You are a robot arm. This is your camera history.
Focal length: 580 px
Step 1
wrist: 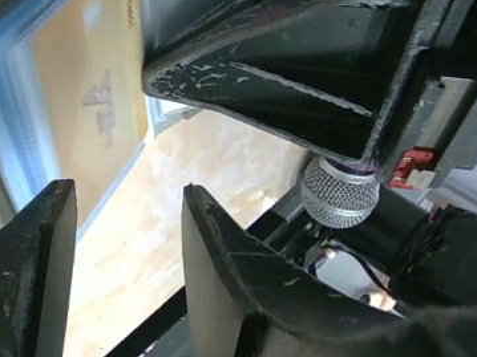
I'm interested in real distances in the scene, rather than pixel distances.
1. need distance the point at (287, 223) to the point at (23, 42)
Around 34.9 cm
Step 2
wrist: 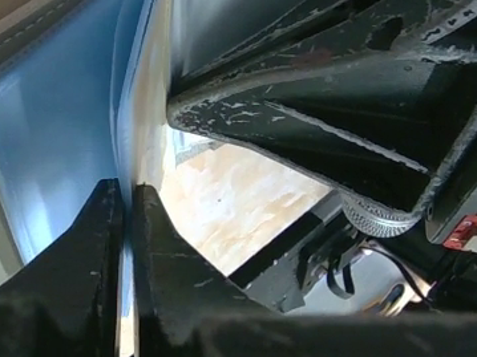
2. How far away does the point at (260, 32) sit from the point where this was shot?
Around 16.7 cm
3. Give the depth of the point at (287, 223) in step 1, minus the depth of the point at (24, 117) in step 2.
32.3 cm
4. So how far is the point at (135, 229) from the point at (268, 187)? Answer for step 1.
Around 13.2 cm
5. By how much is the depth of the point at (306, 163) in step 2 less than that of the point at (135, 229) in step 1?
9.3 cm
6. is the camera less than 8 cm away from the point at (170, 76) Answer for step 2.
No
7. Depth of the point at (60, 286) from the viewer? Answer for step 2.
Around 7.9 cm
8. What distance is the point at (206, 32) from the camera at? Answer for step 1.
Around 18.5 cm
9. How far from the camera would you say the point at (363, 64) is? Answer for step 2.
Around 13.7 cm
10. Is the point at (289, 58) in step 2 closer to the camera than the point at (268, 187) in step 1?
Yes
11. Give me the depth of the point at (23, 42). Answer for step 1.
Around 12.9 cm
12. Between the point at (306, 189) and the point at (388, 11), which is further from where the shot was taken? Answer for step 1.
The point at (306, 189)
